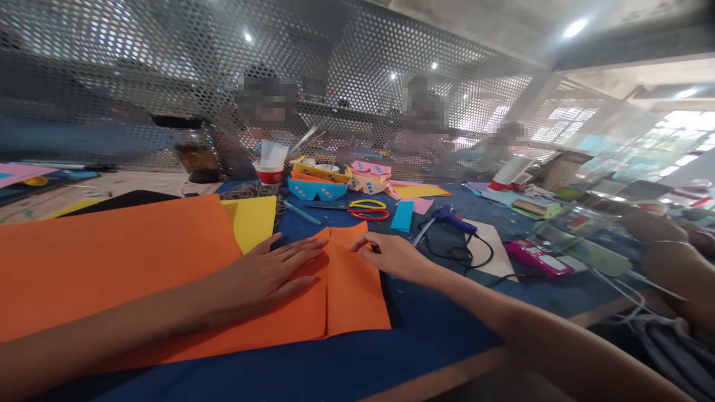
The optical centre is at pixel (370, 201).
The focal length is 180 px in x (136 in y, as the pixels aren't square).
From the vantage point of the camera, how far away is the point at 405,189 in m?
0.609

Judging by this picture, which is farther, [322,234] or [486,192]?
[486,192]

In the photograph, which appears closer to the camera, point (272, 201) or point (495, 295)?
point (495, 295)

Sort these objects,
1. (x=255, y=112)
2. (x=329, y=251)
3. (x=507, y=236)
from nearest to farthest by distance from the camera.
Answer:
1. (x=329, y=251)
2. (x=507, y=236)
3. (x=255, y=112)

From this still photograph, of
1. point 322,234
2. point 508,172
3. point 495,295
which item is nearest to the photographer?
point 495,295

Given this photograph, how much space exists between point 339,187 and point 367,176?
0.109 m

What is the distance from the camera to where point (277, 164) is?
0.438 metres

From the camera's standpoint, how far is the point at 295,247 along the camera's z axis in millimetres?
273

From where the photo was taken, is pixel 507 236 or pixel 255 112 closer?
pixel 507 236

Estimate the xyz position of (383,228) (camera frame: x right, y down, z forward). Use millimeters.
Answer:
(28, 79, 388)

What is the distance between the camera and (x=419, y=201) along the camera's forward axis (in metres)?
0.531

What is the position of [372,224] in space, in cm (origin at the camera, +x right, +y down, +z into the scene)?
(0.2, 6.9, 39.8)

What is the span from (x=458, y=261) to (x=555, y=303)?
15.8 cm

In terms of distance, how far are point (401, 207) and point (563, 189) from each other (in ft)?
3.462

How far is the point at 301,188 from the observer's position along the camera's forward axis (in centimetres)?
43.2

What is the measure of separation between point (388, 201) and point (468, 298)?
1.139ft

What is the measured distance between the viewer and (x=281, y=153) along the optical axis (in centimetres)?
43.5

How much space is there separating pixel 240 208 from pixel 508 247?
1.899 feet

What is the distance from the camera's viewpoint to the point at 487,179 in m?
0.895

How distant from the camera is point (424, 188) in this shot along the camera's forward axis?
636 mm

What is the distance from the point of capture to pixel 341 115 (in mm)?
2055

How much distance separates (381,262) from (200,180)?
1.742 ft

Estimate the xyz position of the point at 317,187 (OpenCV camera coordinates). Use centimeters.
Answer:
(-13.3, -4.8, 43.6)
